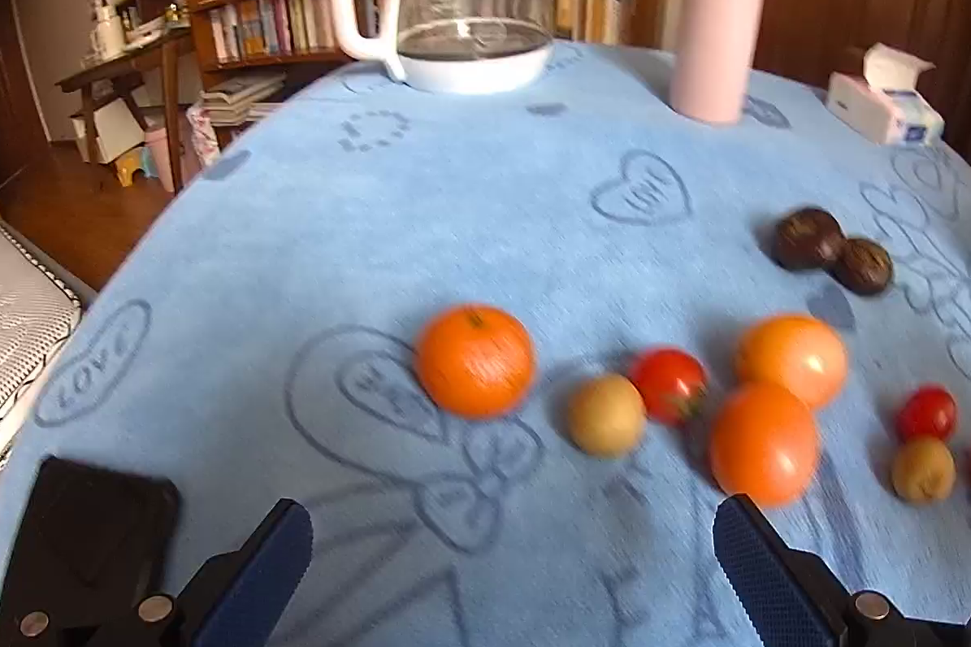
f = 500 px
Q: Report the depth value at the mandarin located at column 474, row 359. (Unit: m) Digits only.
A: 0.155
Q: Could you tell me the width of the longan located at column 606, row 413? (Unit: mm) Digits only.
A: 26
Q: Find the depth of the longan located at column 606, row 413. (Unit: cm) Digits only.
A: 15.1
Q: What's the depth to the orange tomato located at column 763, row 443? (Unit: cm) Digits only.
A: 13.4
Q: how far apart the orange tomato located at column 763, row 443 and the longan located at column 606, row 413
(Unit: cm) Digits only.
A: 5.0
